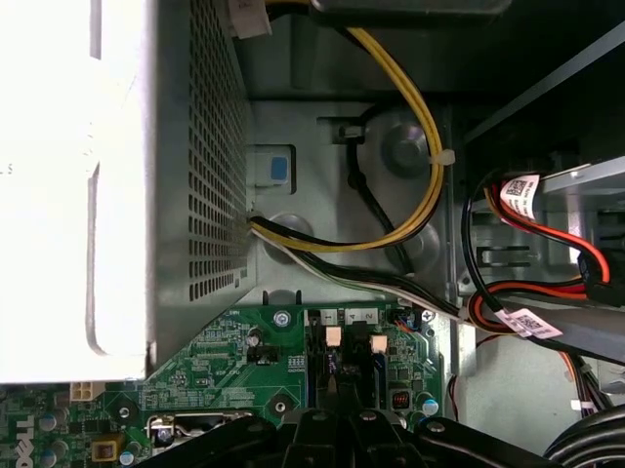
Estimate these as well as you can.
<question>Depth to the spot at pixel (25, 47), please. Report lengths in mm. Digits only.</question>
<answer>51</answer>
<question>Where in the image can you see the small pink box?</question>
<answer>Small pink box not visible</answer>
